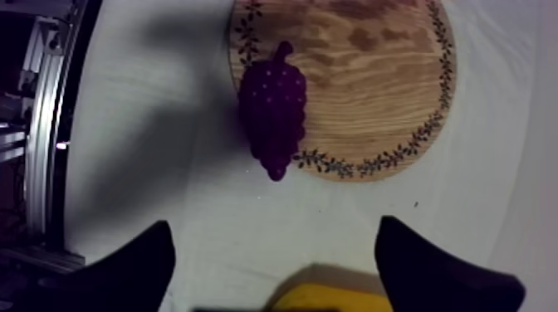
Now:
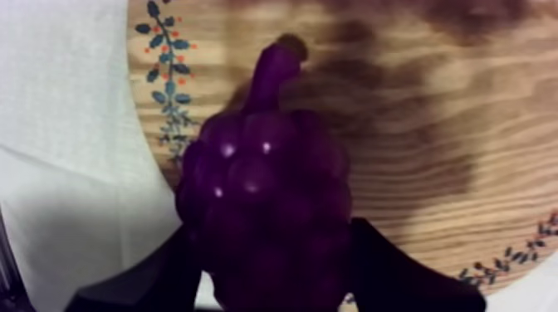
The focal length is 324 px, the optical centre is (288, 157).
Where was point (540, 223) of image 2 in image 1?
[413, 133]
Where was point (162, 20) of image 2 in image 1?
[247, 28]
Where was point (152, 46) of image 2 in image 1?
[242, 38]
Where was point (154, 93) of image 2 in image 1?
[241, 59]
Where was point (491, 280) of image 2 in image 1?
[395, 163]
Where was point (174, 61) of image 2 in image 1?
[252, 46]
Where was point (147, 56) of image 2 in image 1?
[239, 42]
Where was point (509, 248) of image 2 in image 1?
[399, 145]
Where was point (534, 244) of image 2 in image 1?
[413, 144]
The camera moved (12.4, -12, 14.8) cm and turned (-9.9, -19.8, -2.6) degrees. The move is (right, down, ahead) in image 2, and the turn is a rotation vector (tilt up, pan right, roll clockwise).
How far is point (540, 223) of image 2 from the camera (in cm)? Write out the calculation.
In image 1: (413, 133)
Lens distortion: too large to triangulate
Estimated depth ≈ 14.9 cm
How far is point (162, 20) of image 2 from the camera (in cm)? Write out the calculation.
In image 1: (247, 28)
Lens distortion: too large to triangulate
Estimated depth ≈ 12.8 cm
